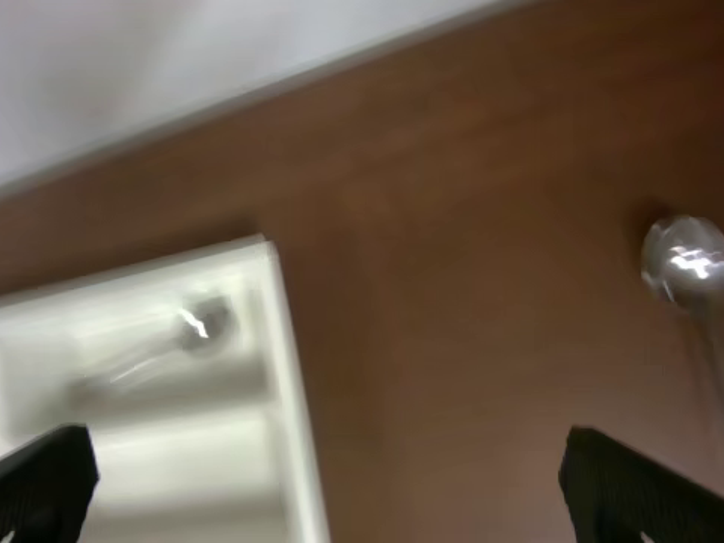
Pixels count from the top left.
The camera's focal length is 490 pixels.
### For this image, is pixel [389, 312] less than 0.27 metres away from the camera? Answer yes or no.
No

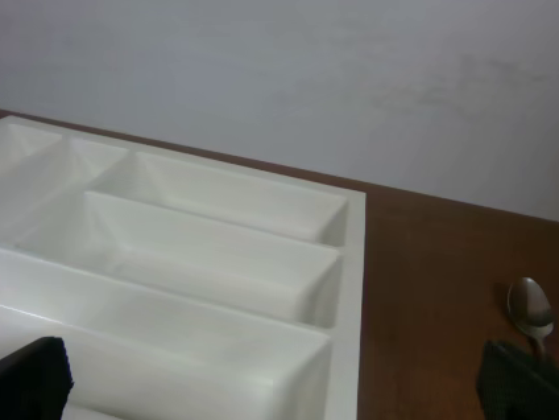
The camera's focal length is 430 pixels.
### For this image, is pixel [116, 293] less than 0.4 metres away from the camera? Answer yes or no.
Yes

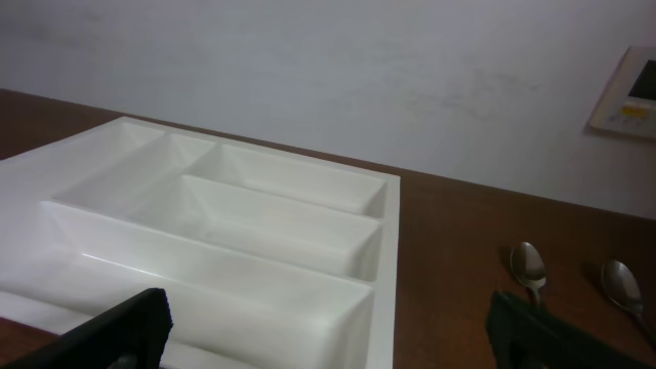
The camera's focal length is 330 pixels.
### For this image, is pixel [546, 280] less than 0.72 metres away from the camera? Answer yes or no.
Yes

